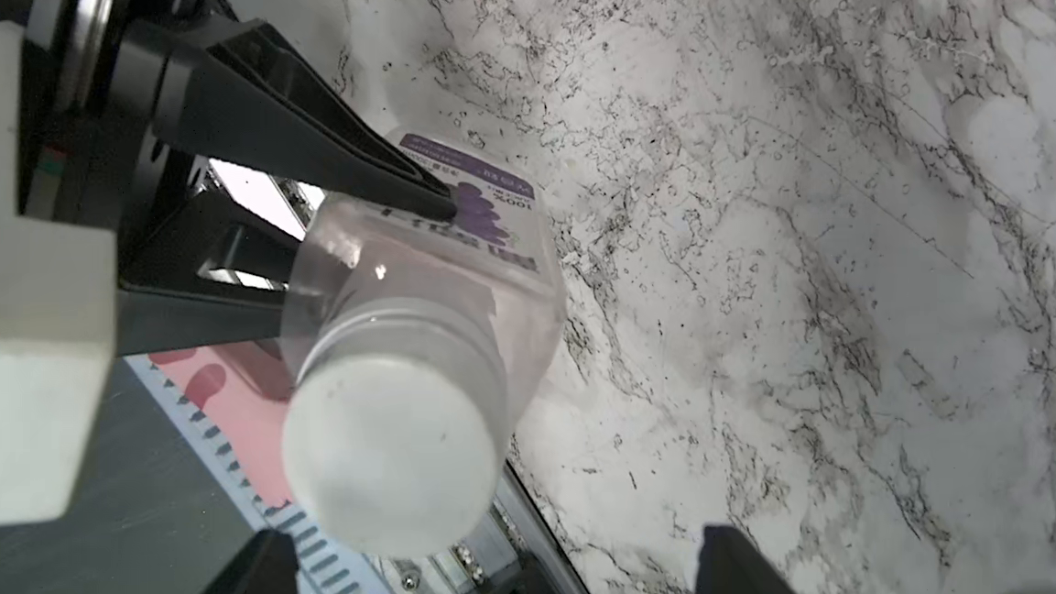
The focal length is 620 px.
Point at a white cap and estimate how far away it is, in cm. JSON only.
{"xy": [397, 406], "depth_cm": 10.6}
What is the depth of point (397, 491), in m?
0.11
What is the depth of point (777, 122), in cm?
34.0
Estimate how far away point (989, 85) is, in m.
0.35
